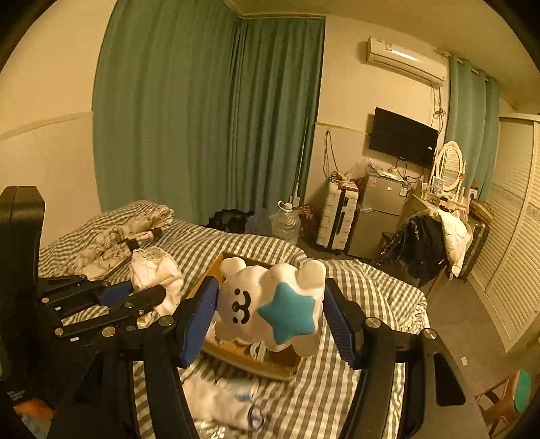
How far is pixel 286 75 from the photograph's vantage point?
67.26 inches

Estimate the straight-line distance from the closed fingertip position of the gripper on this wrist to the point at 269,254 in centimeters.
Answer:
44.8

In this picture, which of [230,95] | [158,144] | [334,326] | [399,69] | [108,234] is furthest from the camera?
[230,95]

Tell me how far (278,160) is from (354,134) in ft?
2.776

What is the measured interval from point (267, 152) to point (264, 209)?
63.8cm

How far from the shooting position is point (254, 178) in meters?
2.299

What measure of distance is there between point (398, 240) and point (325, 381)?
106.8 cm

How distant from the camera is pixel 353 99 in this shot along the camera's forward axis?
65.03 inches

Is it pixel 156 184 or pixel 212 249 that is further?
pixel 156 184

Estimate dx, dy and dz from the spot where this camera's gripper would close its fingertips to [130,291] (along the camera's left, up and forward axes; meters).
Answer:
(0.123, -0.020, 0.017)

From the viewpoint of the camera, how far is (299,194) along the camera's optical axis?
223.6 centimetres

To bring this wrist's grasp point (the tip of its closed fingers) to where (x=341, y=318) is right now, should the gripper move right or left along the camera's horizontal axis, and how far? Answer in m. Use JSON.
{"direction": "right", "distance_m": 0.029}

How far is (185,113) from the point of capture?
4.340 feet

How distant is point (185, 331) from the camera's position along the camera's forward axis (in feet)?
0.217

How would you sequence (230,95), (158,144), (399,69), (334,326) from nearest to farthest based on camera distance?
(334,326) < (158,144) < (399,69) < (230,95)

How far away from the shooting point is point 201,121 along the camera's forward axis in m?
1.571

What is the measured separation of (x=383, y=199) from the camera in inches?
63.44

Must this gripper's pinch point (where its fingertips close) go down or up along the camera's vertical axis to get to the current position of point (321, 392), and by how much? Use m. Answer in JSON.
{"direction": "down", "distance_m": 0.228}

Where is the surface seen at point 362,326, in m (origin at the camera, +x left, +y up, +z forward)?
(-0.037, -0.039, 0.070)

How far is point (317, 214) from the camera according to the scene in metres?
2.055

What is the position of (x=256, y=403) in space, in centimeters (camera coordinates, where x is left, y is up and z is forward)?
(2.2, -28.8, 24.8)

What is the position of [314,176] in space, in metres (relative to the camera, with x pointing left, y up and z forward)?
(-0.462, 0.525, 2.092)

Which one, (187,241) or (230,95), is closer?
(187,241)

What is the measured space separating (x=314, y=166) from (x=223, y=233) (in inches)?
63.59

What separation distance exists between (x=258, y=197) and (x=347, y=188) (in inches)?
41.70

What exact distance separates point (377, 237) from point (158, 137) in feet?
6.455

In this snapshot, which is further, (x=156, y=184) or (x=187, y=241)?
(x=156, y=184)
